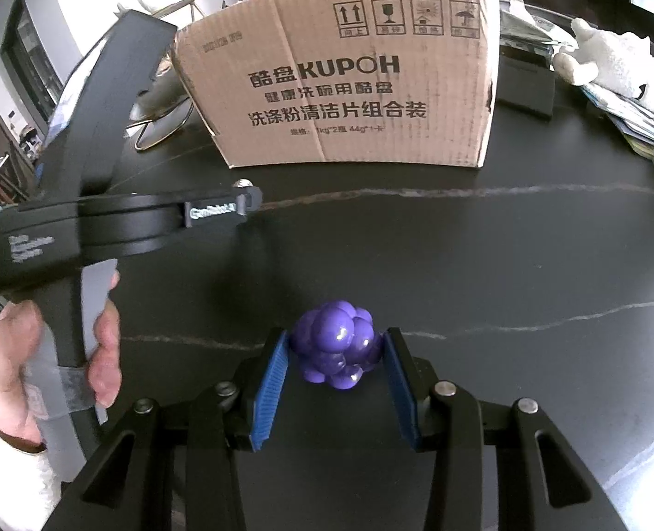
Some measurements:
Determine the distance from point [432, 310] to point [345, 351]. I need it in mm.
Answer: Roughly 69 millimetres
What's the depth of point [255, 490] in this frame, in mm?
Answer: Roughly 114 millimetres
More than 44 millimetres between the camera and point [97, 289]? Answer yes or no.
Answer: Yes
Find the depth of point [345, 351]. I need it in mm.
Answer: Roughly 102 millimetres
